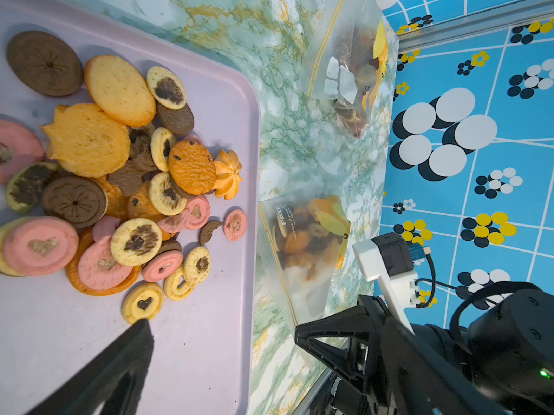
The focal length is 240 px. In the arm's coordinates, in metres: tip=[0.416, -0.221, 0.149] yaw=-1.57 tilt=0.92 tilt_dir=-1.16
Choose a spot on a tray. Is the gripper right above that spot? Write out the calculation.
Tray: at (6, 334)
Spot straight below the gripper: (142, 260)
Offset right in the picture ≈ -0.067 m
Offset up in the picture ≈ -0.028 m
Picture right, in the arm's axes = (cos(yaw), sin(yaw)) = (cos(-1.57), sin(-1.57)) = (0.001, -1.000)
Picture up, in the arm's axes = (-sin(yaw), cos(yaw)) = (1.000, 0.001)
Move = offset right * picture right + offset up * picture up = -0.067 * (0.001, -1.000) + (-0.028) * (1.000, 0.001) = (-0.028, 0.067) m
Target = tip + move = (0.416, -0.221) + (-0.028, 0.067) = (0.388, -0.154) m
Length of the move = sqrt((-0.028)^2 + 0.067^2) = 0.073 m
Lined up (within 0.02 m)? 0.073 >= 0.02, so no
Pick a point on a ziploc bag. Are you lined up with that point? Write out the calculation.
Ziploc bag: at (343, 67)
Spot straight below the gripper: (142, 260)
Offset right in the picture ≈ 0.298 m
Offset up in the picture ≈ 0.190 m
Picture right, in the arm's axes = (cos(yaw), sin(yaw)) = (cos(-1.57), sin(-1.57)) = (0.001, -1.000)
Picture up, in the arm's axes = (-sin(yaw), cos(yaw)) = (1.000, 0.001)
Move = offset right * picture right + offset up * picture up = 0.298 * (0.001, -1.000) + 0.190 * (1.000, 0.001) = (0.190, -0.298) m
Target = tip + move = (0.416, -0.221) + (0.190, -0.298) = (0.606, -0.519) m
Length of the move = sqrt(0.190^2 + (-0.298)^2) = 0.353 m
Lined up (within 0.02 m)? 0.353 >= 0.02, so no
